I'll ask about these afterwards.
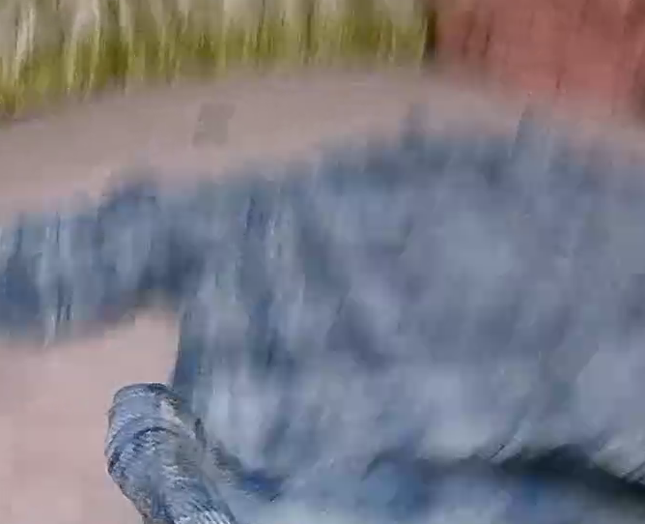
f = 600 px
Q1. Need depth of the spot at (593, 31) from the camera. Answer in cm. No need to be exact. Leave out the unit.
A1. 105

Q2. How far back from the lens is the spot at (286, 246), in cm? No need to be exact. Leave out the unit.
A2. 36

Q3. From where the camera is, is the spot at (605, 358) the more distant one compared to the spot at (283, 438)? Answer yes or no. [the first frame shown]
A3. yes

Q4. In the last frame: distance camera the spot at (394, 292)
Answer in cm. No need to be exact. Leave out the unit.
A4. 31

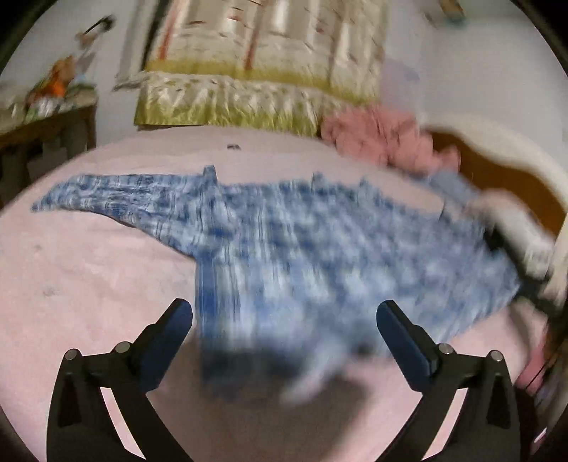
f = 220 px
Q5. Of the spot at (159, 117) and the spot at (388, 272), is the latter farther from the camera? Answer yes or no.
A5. no

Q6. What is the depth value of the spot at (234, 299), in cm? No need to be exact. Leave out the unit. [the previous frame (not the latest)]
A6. 29

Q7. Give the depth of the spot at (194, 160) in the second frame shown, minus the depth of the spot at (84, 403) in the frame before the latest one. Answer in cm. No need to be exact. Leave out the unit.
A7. 32

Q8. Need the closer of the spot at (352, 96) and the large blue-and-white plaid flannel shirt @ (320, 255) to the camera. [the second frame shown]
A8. large blue-and-white plaid flannel shirt @ (320, 255)

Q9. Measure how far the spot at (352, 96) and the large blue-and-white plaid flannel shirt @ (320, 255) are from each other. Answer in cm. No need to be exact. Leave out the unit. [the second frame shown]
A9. 137

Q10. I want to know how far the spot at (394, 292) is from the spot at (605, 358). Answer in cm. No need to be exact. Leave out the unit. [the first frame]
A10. 12

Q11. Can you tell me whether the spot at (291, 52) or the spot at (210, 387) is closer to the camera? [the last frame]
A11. spot at (210, 387)

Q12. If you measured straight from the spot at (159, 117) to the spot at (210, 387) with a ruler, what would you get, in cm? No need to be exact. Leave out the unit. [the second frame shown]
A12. 132

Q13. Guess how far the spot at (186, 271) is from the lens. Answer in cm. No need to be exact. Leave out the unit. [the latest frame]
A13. 22

